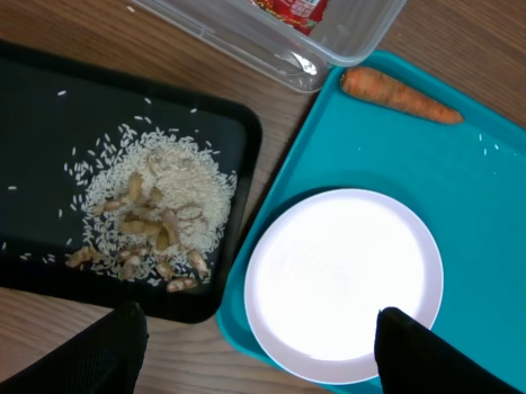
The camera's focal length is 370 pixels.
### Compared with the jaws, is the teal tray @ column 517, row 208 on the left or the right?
right

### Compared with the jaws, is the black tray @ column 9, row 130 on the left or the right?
left

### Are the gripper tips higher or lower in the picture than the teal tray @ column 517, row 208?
lower

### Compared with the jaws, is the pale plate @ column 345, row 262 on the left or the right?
right

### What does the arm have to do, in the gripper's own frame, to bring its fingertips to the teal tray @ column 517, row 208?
25.5 cm right, 10.2 cm down and 24.9 cm forward

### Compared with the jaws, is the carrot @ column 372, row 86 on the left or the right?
right

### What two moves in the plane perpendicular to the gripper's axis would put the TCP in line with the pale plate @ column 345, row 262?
7.9 cm right and 14.0 cm down

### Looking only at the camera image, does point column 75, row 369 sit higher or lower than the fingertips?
lower

